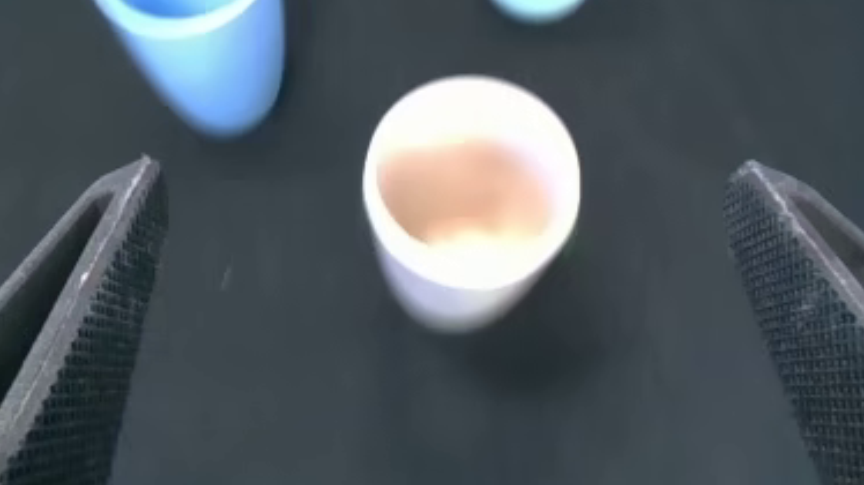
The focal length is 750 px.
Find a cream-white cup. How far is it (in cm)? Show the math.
Pixel: (453, 287)
Edge pixels: (370, 225), (578, 173)
Size in pixels = sqrt((578 - 370)^2 + (225 - 173)^2) = 214 px
True size: about 8.0 cm
Distance = focal length * true size / size in pixels = 750 * 8.0 / 214 = 28.0 cm
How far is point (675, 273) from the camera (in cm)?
35.7
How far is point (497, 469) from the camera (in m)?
0.33
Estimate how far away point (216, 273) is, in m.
0.37
